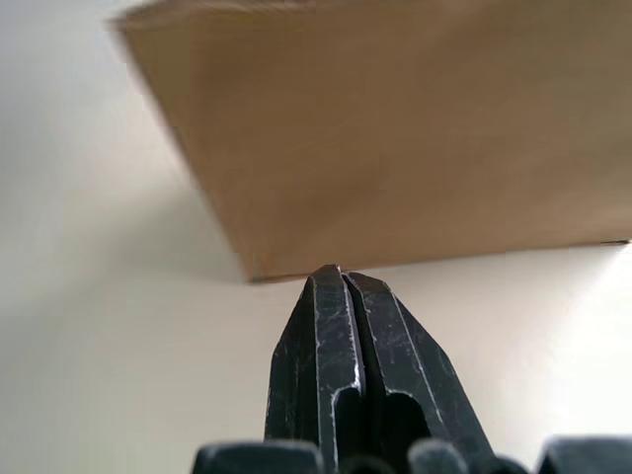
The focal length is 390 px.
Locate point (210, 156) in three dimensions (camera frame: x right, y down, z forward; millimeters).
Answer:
(-29, -23, 112)

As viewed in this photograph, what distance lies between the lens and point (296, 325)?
0.234 ft

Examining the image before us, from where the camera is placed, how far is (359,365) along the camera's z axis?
0.06 metres

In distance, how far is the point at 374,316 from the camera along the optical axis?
0.228 ft

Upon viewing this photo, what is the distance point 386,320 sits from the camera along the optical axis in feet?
0.23

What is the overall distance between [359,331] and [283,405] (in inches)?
0.71

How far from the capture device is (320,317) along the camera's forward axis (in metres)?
0.07

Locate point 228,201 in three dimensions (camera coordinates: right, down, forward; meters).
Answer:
(-0.027, -0.011, 0.128)

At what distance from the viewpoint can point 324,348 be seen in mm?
63

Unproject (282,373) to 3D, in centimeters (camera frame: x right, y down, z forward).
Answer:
(-0.5, 2.2, 6.3)

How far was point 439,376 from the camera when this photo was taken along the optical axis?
0.06 metres

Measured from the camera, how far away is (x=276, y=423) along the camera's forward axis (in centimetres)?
5.7

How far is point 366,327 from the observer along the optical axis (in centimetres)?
6.8
